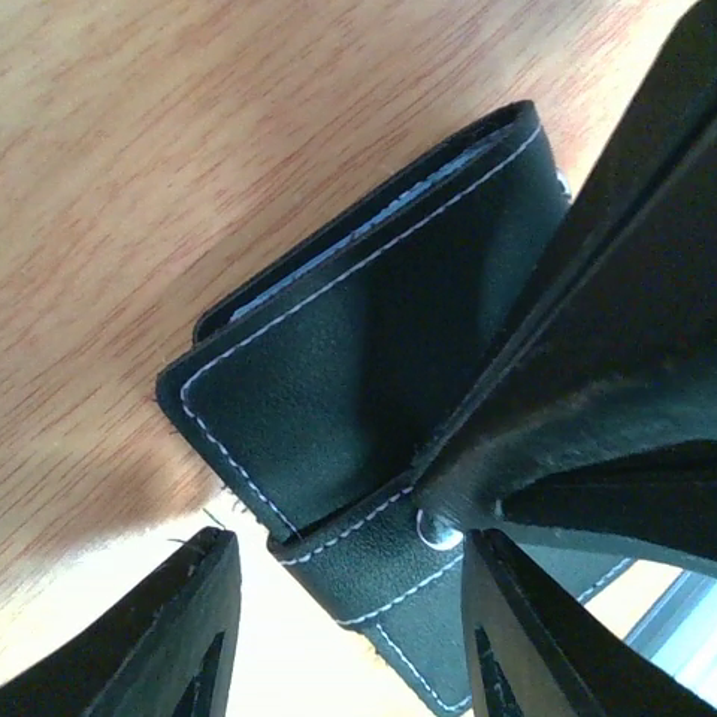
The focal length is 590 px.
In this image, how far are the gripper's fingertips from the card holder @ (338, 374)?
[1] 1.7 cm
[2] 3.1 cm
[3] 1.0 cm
2
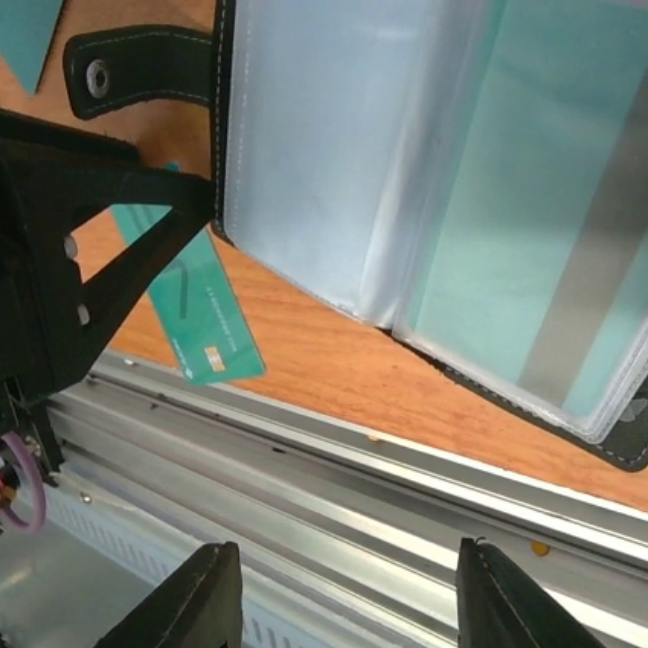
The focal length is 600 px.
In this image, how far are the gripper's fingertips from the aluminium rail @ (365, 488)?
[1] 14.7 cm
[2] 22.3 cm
1
